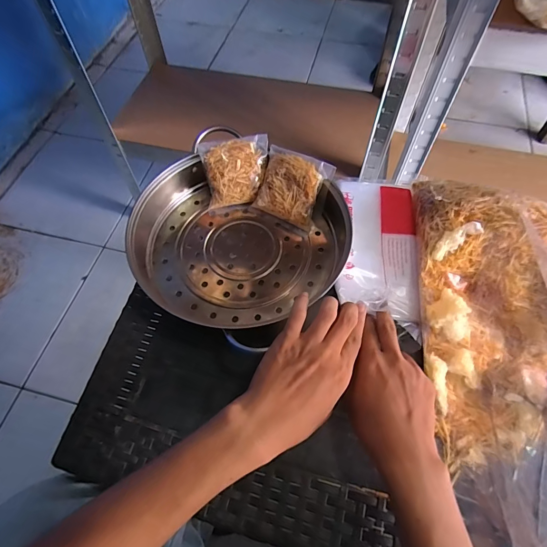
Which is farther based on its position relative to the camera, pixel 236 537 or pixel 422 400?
pixel 236 537

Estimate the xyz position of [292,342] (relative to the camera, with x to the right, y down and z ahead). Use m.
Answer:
(0.017, 0.063, 0.330)

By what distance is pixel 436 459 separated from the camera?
11.60 inches

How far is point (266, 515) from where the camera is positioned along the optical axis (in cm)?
34.0

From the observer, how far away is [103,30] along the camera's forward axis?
1.460m

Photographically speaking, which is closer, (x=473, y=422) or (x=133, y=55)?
(x=473, y=422)

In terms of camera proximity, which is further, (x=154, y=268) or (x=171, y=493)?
(x=154, y=268)

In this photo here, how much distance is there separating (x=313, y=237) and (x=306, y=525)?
1.055ft

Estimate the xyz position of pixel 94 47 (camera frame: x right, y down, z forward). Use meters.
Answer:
(-0.703, -0.888, 1.420)

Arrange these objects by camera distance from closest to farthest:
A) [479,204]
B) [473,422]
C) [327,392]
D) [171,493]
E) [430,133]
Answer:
[171,493]
[327,392]
[473,422]
[479,204]
[430,133]

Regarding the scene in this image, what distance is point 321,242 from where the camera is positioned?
0.483m

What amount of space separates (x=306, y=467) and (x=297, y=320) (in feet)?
0.492

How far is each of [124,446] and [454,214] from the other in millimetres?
444

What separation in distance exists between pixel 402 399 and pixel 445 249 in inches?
7.50

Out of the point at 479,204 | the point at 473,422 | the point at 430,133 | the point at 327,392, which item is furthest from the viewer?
the point at 430,133

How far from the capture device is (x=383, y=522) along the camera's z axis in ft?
1.096

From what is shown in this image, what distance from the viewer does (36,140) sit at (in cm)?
121.2

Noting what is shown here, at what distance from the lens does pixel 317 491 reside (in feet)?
1.139

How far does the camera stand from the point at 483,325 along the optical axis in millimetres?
413

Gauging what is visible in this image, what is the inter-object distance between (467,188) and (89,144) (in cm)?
117.5

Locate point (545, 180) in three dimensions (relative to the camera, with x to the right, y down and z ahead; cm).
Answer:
(66.2, -22.5, 87.7)

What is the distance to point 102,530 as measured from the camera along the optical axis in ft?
0.822

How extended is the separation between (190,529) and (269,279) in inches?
14.25
